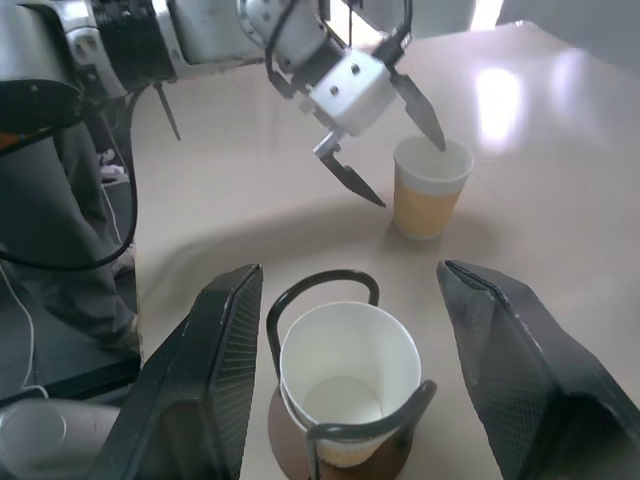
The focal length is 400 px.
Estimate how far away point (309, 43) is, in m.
0.279
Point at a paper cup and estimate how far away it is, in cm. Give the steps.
Location: (416, 212)
Edge pixels: (395, 188), (462, 188)
Size in the image = 462 - 395 = 67 px
Real size ~ 6.0 cm
Distance from the camera = focal length * real size / size in the image = 400 * 6.0 / 67 = 35.8 cm
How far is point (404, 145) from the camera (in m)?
0.382
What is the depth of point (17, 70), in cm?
23.0
